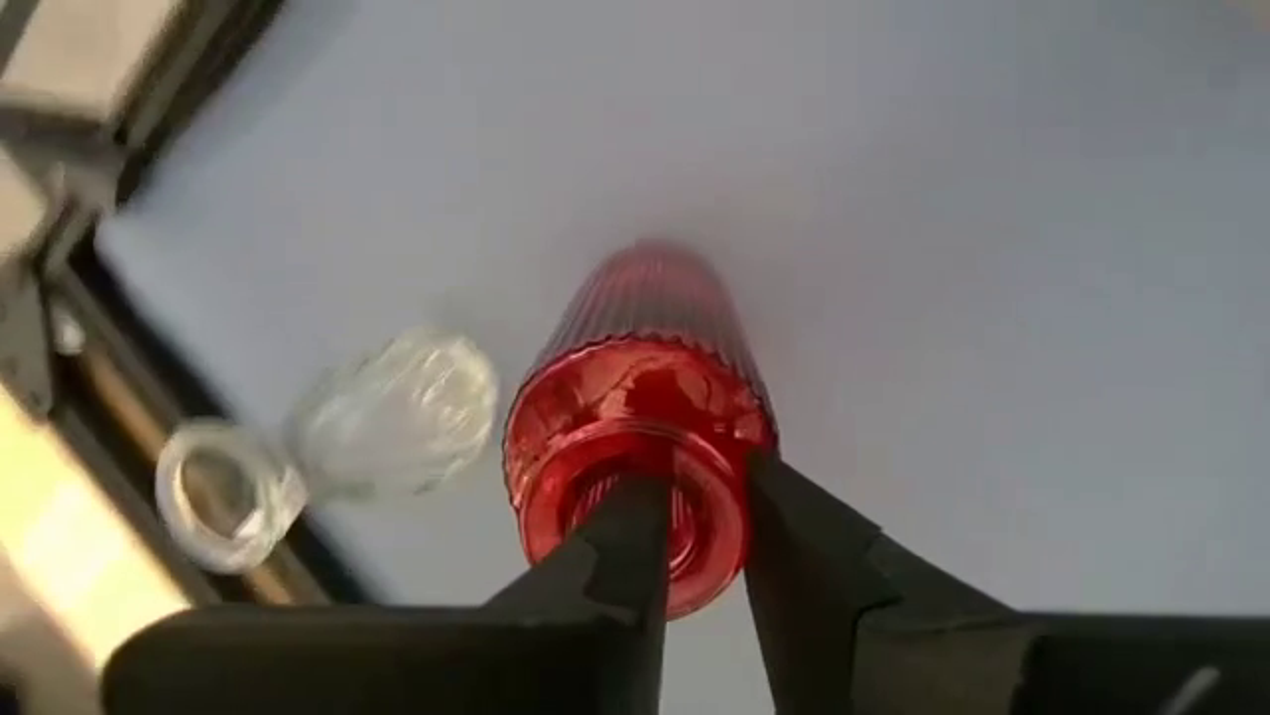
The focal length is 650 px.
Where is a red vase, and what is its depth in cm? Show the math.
Location: (641, 398)
Edge pixels: (530, 373), (745, 460)
Size in pixels = sqrt((745 - 530)^2 + (460 - 373)^2) = 232 px
True size: about 3.9 cm
Depth = focal length * true size / size in pixels = 650 * 3.9 / 232 = 10.9 cm
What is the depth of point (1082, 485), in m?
0.20
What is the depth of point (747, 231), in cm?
21.7
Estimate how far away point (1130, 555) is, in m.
0.20
